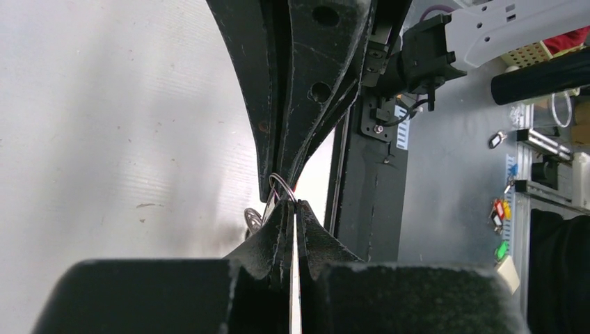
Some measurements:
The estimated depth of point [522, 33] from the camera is 31.9cm.
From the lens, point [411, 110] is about 49.2cm away.
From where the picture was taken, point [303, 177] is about 42.0cm away.
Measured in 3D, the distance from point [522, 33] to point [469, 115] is 33.2cm.
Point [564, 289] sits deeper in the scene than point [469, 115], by 12.5cm.
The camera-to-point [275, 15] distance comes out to 9.4cm.
